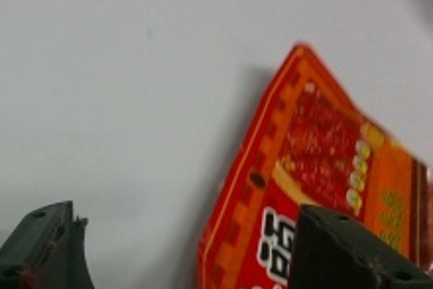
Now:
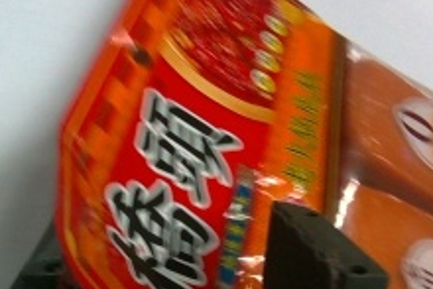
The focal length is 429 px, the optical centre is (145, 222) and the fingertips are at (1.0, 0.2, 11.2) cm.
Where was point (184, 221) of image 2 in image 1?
out of view
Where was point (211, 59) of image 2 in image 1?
[311, 180]
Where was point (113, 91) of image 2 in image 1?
[238, 211]
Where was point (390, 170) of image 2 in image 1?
out of view
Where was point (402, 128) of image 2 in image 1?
out of view
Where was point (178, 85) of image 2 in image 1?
[286, 203]
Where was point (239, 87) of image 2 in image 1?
[332, 204]
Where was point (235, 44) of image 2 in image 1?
[329, 166]
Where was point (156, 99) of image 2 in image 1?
[269, 215]
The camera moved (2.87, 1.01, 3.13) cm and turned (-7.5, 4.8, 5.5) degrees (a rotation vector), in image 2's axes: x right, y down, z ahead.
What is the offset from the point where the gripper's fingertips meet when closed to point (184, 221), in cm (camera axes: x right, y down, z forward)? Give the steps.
Same point in image 1: out of view, so can't triangulate
Estimated depth ≈ 11.8 cm
Right of the camera = (x - centre x) × depth / focal length = (184 - 145) × 11.8 / 429 = 1.1 cm
Down from the camera = (y - centre y) × depth / focal length = (221 - 222) × 11.8 / 429 = 0.0 cm
From the fingertips = (right, down, depth) - fingertips = (1.1, 0.0, 11.8) - (1.0, 0.2, 11.2) = (0.1, -0.2, 0.6) cm
Is that point where the fingertips would close? maybe
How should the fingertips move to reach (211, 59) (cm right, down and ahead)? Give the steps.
Same point in image 1: (311, 180)
Lens distortion: small
Without the rotation = (311, 180) rotated by (7.5, -4.8, -5.5) degrees = (267, 110)
Disparity in x = 267 - 211 = 56 px
Pixels from centre = 267 - 145 = 122 px
Depth = (focal length × move right - pixels from centre × move ahead) / disparity = (429 × 2.87 - 122 × 3.13) / 56 = (1231.23 - 381.86) / 56 = 849.37 / 56 = 15.2 cm
Right of the camera = (x - centre x) × depth / focal length = (211 - 145) × 15.2 / 429 = 2.3 cm
Down from the camera = (y - centre y) × depth / focal length = (59 - 222) × 15.2 / 429 = -5.8 cm
From the fingertips = (right, down, depth) - fingertips = (2.3, -5.8, 15.2) - (1.0, 0.2, 11.2) = (1.3, -6.0, 4.0) cm
Is that point where the fingertips would close? no
